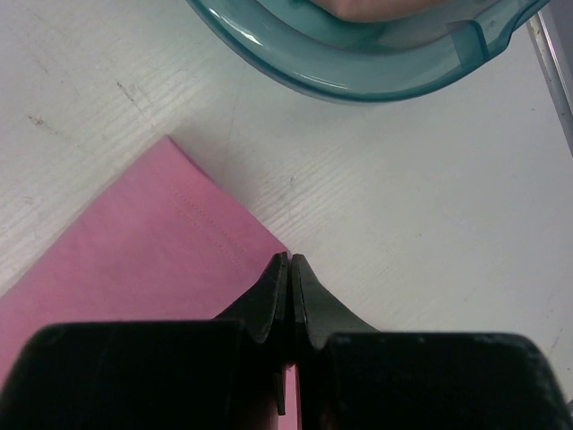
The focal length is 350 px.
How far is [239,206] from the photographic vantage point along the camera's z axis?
0.203m

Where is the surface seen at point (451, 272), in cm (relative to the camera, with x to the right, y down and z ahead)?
(11.5, 3.8, 25.6)

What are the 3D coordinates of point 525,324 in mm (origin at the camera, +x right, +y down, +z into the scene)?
(194, 87, 290)

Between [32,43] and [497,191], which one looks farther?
[497,191]

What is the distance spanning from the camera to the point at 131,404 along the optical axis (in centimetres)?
3.0

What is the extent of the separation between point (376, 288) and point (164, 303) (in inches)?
5.42

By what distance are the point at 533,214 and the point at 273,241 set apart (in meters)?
0.201

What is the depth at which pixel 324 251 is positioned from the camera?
0.225m

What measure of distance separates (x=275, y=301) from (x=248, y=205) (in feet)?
0.386

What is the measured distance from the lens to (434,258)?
24.9cm

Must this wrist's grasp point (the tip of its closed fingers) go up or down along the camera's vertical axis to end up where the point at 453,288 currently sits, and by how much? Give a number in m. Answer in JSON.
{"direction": "down", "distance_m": 0.033}

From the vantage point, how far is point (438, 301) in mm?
259

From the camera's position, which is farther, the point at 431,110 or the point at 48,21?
the point at 431,110

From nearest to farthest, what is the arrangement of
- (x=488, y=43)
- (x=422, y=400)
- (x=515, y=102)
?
1. (x=422, y=400)
2. (x=488, y=43)
3. (x=515, y=102)

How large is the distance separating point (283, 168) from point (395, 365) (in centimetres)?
18.0

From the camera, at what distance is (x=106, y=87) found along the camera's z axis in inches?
6.82

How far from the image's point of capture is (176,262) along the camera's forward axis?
0.201m

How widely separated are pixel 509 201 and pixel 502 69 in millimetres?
91

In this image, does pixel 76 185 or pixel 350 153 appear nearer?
pixel 76 185

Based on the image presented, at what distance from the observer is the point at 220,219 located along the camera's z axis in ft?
0.663

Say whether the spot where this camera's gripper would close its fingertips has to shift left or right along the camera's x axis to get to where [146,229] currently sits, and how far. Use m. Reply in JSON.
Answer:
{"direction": "left", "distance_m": 0.079}

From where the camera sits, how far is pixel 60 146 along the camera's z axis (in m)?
0.174

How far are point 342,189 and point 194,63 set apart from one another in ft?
0.358

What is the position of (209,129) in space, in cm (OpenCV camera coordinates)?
(-4.6, -4.9, 19.0)

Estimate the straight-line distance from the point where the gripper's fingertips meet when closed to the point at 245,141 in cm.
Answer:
8.2

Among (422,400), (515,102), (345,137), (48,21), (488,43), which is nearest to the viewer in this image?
(422,400)

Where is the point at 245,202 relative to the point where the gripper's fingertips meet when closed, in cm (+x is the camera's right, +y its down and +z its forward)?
(-2.6, -2.9, 5.5)
